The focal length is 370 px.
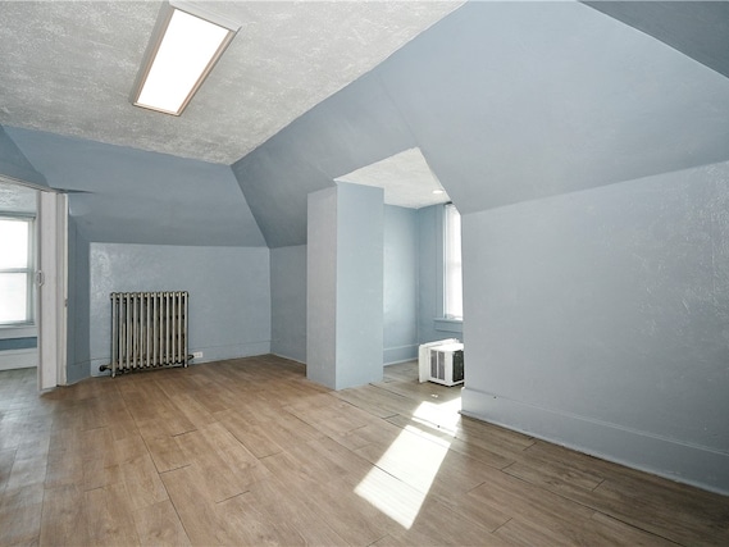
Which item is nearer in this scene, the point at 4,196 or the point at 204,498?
the point at 204,498

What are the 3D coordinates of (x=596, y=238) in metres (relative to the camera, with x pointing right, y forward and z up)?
(1.55, 2.40, 0.23)

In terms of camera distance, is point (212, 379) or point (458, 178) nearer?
point (458, 178)

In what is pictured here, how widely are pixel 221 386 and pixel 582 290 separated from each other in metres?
3.79

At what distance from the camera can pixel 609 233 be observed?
2.34 m

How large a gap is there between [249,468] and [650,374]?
8.27ft

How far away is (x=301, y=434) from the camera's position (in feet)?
9.33

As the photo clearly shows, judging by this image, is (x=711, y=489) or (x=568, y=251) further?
(x=568, y=251)

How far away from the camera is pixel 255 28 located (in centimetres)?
224

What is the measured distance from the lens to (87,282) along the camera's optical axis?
493cm

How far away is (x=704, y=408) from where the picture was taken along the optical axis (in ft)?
6.45

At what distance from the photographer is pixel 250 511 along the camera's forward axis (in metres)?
1.89

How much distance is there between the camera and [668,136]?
193 centimetres

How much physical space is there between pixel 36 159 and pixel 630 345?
18.4ft

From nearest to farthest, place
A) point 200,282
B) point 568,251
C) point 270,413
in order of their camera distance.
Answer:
point 568,251 → point 270,413 → point 200,282

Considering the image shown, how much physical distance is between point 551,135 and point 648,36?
68 centimetres

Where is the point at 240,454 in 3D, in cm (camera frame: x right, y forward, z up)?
(-84, 255, -123)

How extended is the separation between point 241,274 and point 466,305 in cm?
397

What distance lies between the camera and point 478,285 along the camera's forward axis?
122 inches

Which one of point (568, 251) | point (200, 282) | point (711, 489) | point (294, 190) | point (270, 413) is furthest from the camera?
point (200, 282)

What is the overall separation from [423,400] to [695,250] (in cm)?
250

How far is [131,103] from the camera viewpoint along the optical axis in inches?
126

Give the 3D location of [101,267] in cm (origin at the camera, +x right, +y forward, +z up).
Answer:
(-345, 503, 8)
